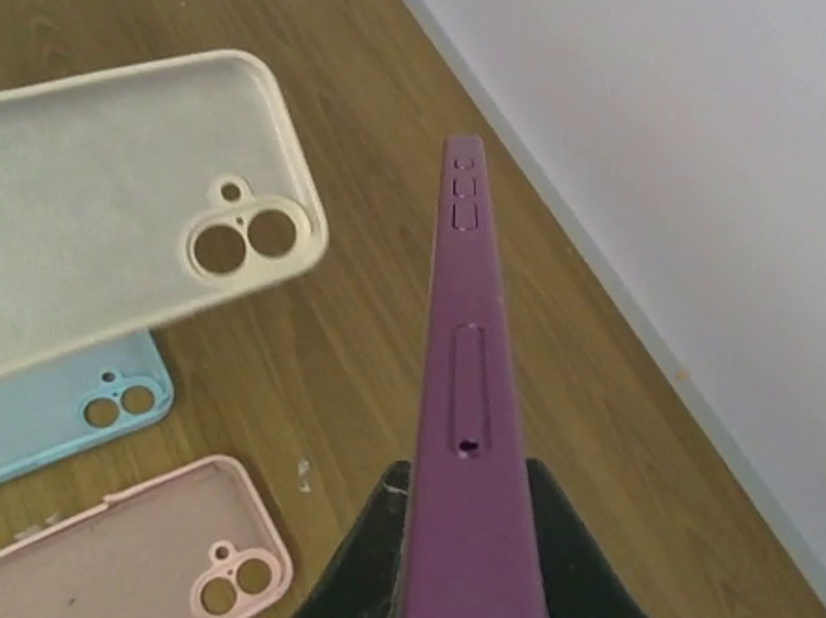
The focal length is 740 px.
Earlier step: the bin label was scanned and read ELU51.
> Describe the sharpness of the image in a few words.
Slightly soft and grainy
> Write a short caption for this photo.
Phone cases on a wooden surface
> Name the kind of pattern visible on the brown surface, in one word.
Woodgrain
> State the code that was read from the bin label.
ELU51
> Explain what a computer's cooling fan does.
It moves air over the hot components to keep them from overheating.
> Tell the distance of the fingers tips to the purple phone at pixel <465, 397>. (Unit: centimetres) Format: JSON
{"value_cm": 2.1}
